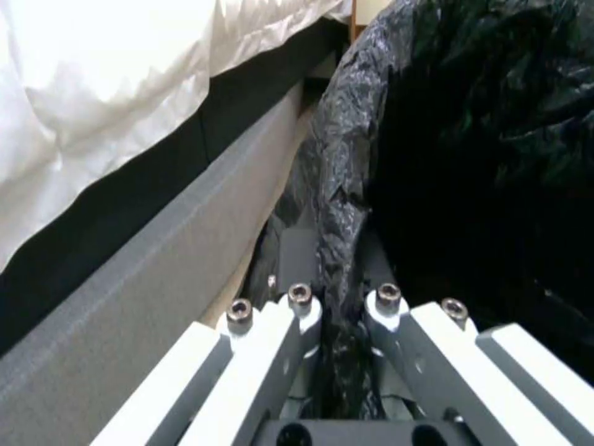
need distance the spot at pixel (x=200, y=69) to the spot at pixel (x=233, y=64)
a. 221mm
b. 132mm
b
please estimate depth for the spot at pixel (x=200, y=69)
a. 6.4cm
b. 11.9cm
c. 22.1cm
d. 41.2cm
d
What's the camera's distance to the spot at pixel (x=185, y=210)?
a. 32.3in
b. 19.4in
b
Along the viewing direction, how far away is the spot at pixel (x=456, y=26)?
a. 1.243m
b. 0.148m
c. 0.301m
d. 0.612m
b
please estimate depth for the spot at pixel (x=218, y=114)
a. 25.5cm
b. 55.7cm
b
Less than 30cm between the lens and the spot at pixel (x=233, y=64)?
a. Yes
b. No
b
